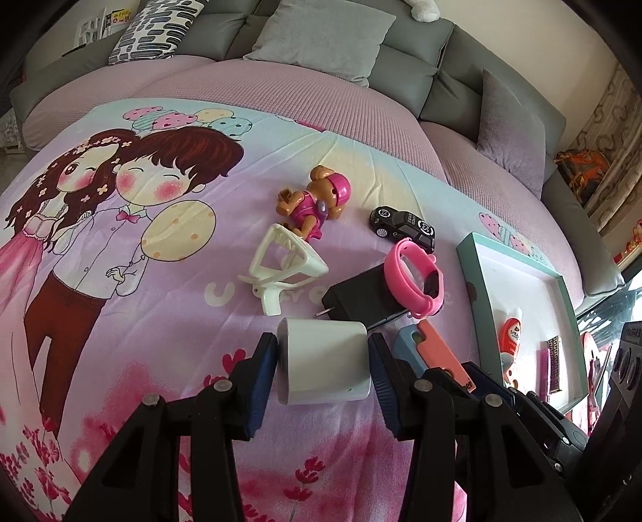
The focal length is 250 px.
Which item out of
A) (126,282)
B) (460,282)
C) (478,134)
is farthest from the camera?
(478,134)

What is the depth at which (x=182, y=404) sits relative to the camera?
0.070 metres

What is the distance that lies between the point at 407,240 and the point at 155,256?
19.6cm

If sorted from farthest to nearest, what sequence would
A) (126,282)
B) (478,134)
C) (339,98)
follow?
1. (478,134)
2. (339,98)
3. (126,282)

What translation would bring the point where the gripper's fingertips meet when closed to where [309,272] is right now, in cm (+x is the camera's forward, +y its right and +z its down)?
(1.2, -0.6, -3.7)

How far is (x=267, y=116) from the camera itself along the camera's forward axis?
0.304m

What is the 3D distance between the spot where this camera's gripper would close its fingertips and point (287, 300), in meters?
0.050

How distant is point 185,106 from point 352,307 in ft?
1.253

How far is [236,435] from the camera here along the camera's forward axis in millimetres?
63

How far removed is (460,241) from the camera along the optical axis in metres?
0.273

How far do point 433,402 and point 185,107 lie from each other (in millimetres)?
439

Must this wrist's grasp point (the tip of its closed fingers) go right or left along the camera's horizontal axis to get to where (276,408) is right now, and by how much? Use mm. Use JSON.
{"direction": "left", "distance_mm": 26}

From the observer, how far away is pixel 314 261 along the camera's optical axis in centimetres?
13.8

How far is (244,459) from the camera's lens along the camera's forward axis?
0.107m

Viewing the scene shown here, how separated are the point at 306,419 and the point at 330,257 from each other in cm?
12.4

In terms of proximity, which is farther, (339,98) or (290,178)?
(339,98)

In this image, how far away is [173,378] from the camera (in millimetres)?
119

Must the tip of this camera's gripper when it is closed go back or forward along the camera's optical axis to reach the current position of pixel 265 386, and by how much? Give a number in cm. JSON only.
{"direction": "back", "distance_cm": 3.9}

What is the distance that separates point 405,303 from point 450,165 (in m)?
0.519

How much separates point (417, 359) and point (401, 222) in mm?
128

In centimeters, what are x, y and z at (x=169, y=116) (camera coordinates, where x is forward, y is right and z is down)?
(24.3, -21.1, -22.4)

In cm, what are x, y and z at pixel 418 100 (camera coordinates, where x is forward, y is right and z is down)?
(68.9, 36.5, -65.6)

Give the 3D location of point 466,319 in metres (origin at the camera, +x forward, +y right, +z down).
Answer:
(0.210, 0.144, 0.042)

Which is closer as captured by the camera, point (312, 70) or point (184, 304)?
point (184, 304)

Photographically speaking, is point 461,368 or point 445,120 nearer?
point 461,368

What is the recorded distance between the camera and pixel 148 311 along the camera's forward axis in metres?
0.133

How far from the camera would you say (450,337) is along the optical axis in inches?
7.63
